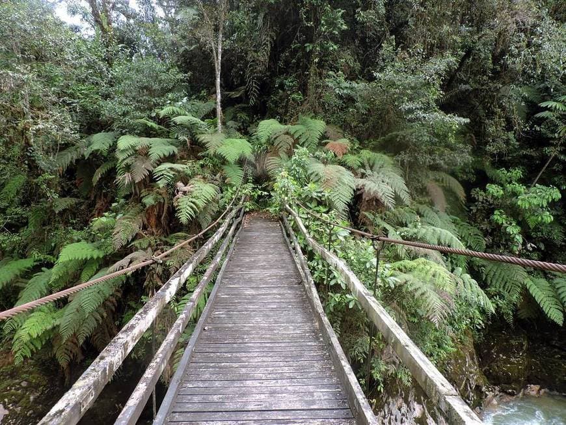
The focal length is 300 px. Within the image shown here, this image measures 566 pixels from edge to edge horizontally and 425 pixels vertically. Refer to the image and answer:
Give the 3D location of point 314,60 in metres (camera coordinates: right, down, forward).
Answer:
(0.93, -4.48, 8.71)

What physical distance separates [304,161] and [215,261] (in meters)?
3.99

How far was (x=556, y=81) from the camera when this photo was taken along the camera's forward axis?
23.3 feet

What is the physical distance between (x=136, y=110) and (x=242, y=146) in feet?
9.75

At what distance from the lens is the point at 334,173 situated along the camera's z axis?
609 centimetres

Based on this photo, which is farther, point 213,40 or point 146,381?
point 213,40

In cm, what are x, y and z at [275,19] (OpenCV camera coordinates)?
(-23, -602, 926)

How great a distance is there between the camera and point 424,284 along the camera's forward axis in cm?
356

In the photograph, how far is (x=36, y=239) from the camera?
6.50 metres

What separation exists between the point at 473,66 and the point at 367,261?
746 cm

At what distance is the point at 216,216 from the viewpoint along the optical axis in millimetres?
6352

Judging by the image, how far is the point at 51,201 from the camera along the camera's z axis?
6523mm

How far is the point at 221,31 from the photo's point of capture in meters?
7.93

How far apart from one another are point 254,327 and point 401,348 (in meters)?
1.84

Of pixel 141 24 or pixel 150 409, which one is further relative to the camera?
pixel 141 24

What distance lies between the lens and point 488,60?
7578 mm

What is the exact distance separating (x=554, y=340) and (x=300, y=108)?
8674mm

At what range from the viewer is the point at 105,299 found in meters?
4.81

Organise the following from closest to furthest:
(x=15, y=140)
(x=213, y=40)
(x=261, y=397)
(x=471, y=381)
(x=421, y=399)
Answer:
(x=261, y=397) < (x=421, y=399) < (x=471, y=381) < (x=15, y=140) < (x=213, y=40)

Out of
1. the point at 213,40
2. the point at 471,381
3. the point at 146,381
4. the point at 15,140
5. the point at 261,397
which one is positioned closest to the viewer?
the point at 146,381

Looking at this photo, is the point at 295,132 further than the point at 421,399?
Yes

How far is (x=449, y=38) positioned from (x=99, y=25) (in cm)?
1118

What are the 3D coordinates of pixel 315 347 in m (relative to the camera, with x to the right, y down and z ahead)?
(0.28, 1.18, 2.59)
